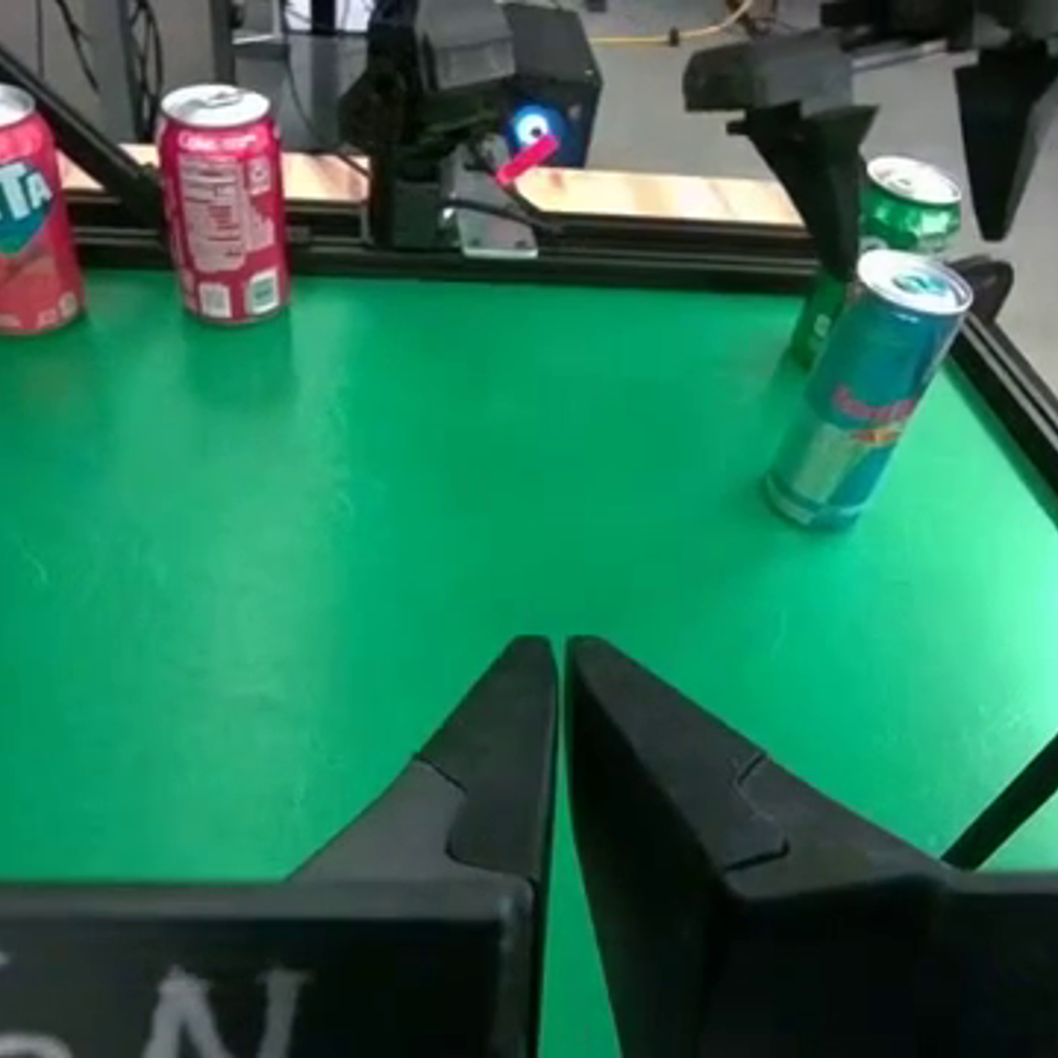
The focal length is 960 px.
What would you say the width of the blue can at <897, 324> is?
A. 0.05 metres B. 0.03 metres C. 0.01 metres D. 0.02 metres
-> A. 0.05 metres
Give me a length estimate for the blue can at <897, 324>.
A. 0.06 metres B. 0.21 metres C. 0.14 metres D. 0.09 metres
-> C. 0.14 metres
